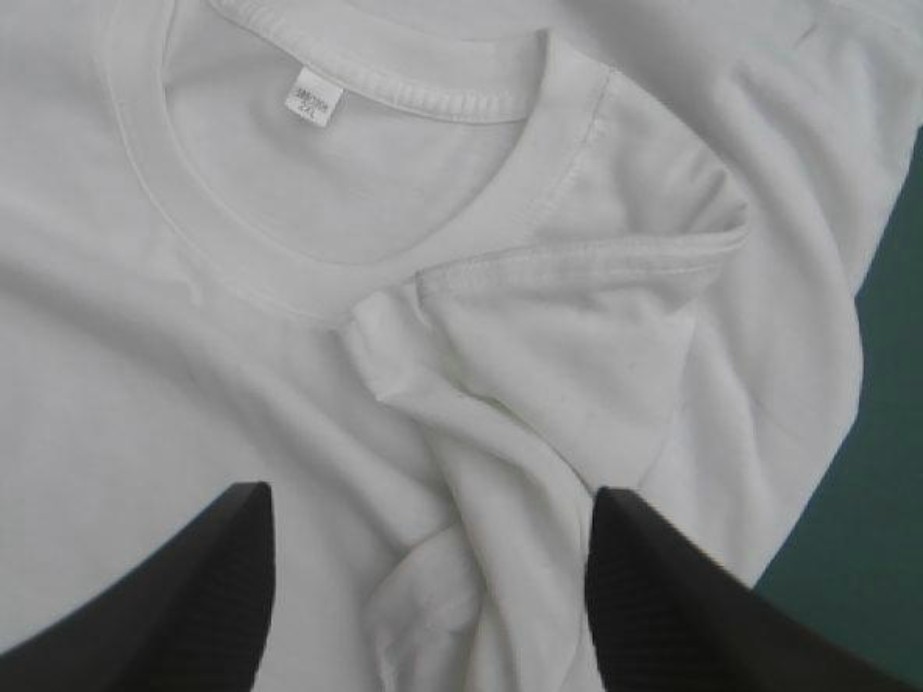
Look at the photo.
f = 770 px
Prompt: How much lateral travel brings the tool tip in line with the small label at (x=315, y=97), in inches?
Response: left: 1.5 in

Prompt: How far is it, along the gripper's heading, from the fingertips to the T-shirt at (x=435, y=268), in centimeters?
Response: around 13.9 cm

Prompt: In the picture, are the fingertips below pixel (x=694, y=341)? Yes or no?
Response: yes

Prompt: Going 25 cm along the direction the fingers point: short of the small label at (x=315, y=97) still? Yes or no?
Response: no

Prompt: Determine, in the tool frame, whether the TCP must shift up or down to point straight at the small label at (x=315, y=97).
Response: up

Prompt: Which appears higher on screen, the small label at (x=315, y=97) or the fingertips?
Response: the small label at (x=315, y=97)

